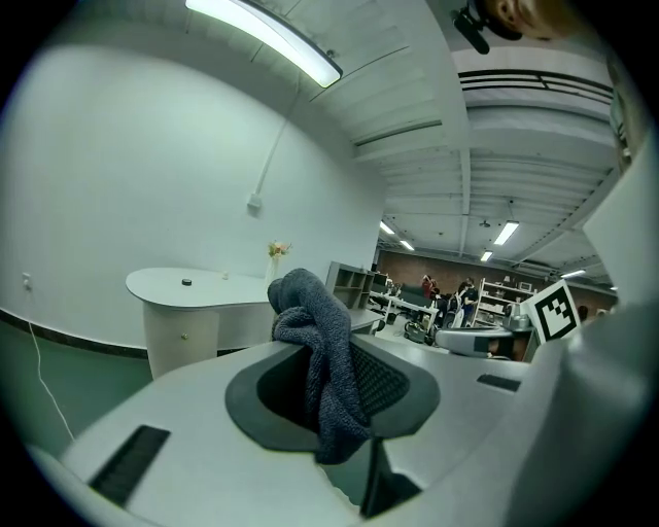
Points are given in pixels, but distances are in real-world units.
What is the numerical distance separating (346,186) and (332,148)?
0.479 m

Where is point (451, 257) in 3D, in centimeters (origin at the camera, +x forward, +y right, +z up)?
(447.4, 416.3, 10.2)

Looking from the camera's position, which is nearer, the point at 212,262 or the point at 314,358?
the point at 314,358

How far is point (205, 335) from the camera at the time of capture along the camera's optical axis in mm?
570

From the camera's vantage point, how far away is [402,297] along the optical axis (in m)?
3.872

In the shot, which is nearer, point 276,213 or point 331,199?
point 276,213

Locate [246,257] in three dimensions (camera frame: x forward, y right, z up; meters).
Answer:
(1.133, -0.644, 0.024)

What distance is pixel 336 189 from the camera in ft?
5.515

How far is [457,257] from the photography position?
4.417 m

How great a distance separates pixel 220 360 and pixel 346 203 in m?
1.953

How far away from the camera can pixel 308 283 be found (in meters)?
0.116

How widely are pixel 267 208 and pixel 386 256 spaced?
14.927 feet

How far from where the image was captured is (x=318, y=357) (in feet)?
0.302

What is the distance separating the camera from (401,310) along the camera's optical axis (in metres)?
4.496

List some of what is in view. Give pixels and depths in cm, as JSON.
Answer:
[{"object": "dark blue cloth", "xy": [308, 314], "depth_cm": 10.4}]

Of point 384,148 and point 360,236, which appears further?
point 360,236

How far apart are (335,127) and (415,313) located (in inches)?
173.15

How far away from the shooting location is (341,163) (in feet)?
5.462
